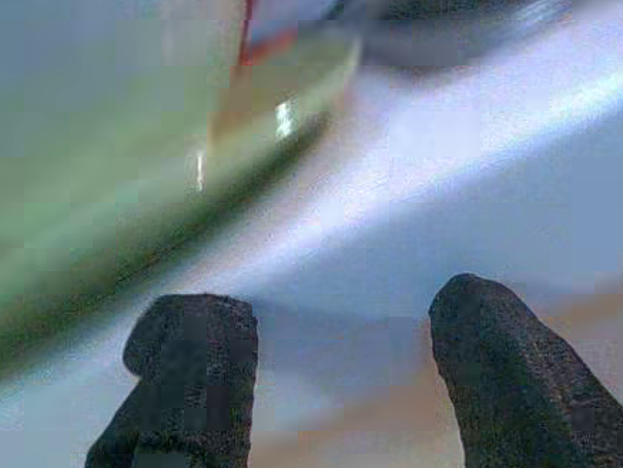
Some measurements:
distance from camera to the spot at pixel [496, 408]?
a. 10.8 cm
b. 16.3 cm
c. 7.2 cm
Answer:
c
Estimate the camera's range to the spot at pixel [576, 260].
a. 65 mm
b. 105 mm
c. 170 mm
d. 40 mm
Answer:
b
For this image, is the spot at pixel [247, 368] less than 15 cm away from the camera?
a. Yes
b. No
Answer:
a
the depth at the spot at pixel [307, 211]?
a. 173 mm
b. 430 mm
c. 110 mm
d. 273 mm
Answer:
c
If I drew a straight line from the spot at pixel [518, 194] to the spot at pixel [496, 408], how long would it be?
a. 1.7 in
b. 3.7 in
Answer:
a
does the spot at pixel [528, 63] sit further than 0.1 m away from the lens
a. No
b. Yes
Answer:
b
